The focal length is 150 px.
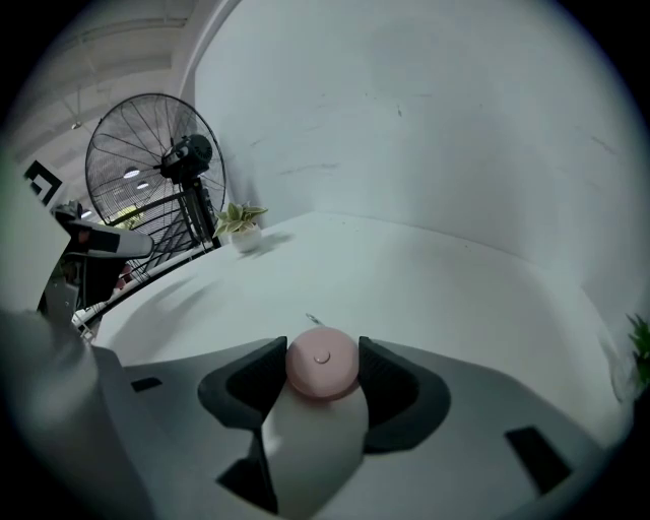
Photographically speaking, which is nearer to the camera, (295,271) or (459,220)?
(295,271)

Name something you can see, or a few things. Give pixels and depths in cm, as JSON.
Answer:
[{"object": "small round pink tape measure", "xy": [322, 364], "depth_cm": 9.3}]

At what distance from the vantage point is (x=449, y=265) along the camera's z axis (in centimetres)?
19.3

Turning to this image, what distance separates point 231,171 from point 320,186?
0.657 meters

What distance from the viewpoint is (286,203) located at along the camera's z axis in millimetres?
551

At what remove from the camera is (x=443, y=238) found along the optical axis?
0.887 ft

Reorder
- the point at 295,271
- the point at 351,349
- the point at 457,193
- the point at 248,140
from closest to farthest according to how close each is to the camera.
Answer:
the point at 351,349 < the point at 295,271 < the point at 457,193 < the point at 248,140

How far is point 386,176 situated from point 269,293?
0.340 metres

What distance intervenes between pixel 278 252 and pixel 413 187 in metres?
0.309

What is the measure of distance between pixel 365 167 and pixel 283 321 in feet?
1.215

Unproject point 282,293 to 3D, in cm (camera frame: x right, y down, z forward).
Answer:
(-4.8, 3.3, 17.1)

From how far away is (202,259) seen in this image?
0.258 m

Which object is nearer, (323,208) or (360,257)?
(360,257)

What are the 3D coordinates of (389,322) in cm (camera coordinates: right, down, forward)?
(5.9, 5.3, 12.9)

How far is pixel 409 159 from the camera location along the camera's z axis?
0.262m

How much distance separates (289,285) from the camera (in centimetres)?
18.2

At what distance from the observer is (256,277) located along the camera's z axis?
0.199m

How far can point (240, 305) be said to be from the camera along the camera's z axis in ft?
0.512
